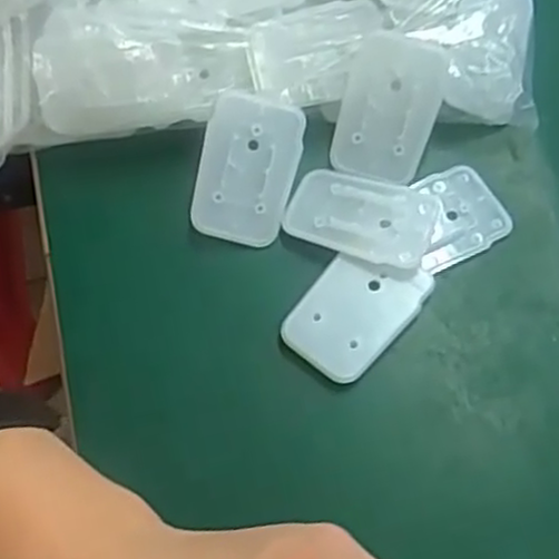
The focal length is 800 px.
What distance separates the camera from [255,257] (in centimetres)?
38.1

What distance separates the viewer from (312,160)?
0.398m

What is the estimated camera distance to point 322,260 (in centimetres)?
37.5

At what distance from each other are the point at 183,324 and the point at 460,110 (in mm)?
169

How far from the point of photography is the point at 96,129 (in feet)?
1.269

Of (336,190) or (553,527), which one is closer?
(553,527)

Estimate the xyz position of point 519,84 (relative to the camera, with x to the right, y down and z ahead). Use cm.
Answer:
(11.5, -9.3, 39.2)

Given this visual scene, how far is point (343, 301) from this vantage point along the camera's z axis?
0.366 meters

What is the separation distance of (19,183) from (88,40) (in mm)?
310

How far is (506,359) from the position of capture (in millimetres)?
362

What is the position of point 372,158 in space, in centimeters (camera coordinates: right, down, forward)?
(4.5, -5.8, 39.1)

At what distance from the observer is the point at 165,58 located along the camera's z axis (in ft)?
1.231

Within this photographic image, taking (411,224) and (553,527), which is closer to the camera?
(553,527)

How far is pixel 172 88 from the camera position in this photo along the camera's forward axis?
1.245 ft

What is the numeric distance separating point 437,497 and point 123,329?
0.161 m

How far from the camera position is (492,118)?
1.299ft

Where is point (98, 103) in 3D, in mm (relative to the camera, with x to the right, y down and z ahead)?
(-85, -83, 378)

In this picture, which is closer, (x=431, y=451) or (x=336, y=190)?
(x=431, y=451)

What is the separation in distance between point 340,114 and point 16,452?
0.225 metres

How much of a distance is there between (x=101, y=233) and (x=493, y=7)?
8.50 inches

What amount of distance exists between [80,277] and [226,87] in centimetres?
11.4
